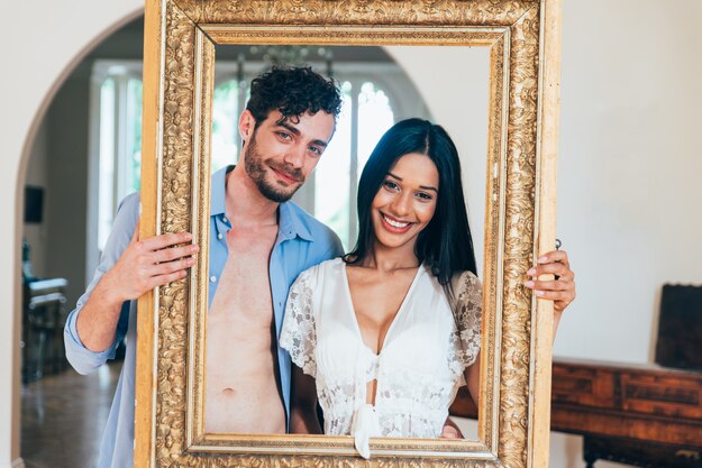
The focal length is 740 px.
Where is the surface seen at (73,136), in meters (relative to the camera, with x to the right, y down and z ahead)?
(-4.16, -1.47, 11.05)

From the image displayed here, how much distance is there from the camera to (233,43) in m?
1.77

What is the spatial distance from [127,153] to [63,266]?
6.46 feet

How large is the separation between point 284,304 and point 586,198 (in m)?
2.65

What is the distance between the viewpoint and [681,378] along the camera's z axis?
3359 millimetres

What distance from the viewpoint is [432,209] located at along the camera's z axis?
1.77 metres

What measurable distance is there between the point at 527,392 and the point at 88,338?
111 cm

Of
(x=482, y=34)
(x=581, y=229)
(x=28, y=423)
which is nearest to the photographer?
(x=482, y=34)

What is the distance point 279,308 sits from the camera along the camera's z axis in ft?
5.79

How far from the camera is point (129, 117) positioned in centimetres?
1116

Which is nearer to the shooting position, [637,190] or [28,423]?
[637,190]

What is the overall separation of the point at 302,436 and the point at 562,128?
2709 millimetres

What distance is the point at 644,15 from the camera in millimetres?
3920

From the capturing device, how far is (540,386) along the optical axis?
1704 mm

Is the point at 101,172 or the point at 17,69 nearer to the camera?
the point at 17,69

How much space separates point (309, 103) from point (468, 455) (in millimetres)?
916

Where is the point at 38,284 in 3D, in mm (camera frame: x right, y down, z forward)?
(-3746, 606, 8839)

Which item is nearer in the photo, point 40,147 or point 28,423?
point 28,423

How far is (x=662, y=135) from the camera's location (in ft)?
13.0

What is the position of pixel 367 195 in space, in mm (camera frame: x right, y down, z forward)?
(40, -91, 1751)

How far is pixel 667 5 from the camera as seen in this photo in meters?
3.95

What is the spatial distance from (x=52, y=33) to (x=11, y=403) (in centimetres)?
226

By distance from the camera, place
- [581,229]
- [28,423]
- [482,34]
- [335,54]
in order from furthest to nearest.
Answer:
[335,54]
[28,423]
[581,229]
[482,34]
